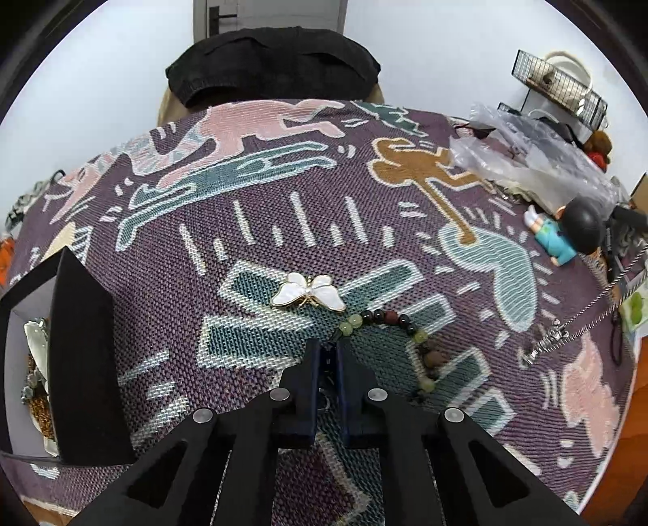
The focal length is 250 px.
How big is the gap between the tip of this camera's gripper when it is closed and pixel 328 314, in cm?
2.1

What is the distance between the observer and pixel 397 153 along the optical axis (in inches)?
10.45

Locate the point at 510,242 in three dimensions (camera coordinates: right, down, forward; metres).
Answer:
(0.187, -0.040, 0.202)

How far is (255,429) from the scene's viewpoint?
2.45 inches

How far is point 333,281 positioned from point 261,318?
50 mm

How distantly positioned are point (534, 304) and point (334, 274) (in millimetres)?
178

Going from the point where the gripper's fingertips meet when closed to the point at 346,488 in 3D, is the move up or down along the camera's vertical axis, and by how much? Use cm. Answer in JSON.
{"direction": "down", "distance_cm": 6.6}

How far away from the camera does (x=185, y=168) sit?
220mm

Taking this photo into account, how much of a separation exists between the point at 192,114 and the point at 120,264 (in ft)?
0.797

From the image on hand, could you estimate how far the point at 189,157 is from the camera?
234mm

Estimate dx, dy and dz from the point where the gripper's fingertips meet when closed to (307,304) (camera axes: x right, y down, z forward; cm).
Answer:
(-1.1, -2.1, 1.6)

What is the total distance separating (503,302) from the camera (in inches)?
6.29

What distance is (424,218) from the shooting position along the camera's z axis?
0.660ft

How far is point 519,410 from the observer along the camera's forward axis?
112 mm

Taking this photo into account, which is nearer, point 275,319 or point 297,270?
point 275,319

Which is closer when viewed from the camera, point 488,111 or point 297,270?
point 297,270

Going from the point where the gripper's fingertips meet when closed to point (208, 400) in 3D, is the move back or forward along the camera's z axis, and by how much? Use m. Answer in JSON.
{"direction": "back", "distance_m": 0.021}

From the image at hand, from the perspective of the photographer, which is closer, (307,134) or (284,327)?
(284,327)

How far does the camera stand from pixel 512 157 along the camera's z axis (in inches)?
9.43

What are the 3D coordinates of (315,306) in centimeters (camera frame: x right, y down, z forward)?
(-0.6, 1.4, 14.5)

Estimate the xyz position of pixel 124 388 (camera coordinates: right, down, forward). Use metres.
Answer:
(-0.120, 0.064, 0.102)

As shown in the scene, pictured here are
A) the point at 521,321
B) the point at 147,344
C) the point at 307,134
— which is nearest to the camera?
the point at 147,344

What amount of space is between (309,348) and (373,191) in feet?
0.530

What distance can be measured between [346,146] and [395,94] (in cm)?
104.7

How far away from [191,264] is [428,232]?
0.603ft

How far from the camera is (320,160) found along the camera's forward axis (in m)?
0.235

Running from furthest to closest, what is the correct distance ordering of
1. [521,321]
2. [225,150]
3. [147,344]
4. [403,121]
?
[403,121], [225,150], [521,321], [147,344]
